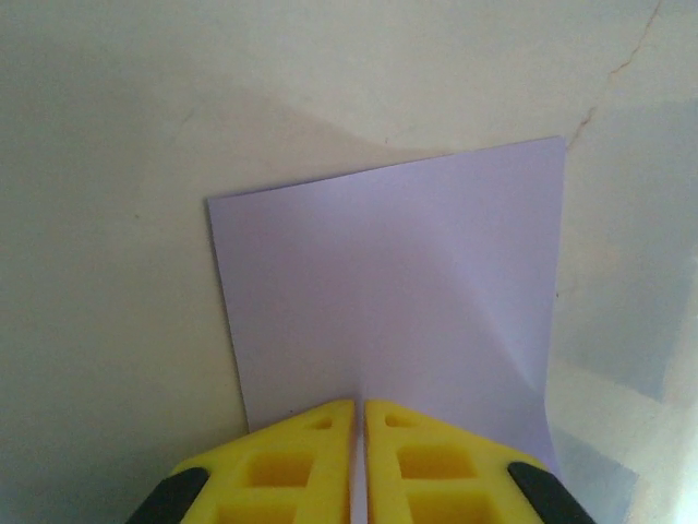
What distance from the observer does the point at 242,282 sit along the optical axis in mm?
72

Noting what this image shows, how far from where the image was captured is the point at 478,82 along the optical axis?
0.092 m

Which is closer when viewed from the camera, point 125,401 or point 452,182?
point 125,401

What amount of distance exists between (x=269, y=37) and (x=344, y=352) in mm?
59

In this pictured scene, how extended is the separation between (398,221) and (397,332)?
0.025 metres

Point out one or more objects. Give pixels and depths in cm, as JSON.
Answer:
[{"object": "lilac sheet", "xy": [393, 284], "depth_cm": 9.2}]

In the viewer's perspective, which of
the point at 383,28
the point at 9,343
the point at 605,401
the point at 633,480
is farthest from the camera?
the point at 633,480

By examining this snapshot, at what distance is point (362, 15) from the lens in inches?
2.87

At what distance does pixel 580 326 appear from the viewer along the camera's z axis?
14.6 cm

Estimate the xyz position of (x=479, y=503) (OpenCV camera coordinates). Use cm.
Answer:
(1.8, 3.3, 5.8)

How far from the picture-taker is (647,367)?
0.634 ft

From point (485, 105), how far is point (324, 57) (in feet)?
0.138

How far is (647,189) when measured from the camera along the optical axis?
0.151 m

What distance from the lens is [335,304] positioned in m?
0.084

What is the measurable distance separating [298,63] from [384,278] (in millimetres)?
44

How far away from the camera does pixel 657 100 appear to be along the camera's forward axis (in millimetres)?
140

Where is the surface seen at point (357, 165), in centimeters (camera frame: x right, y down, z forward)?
(0.1, -1.8, 7.9)

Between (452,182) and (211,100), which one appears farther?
(452,182)
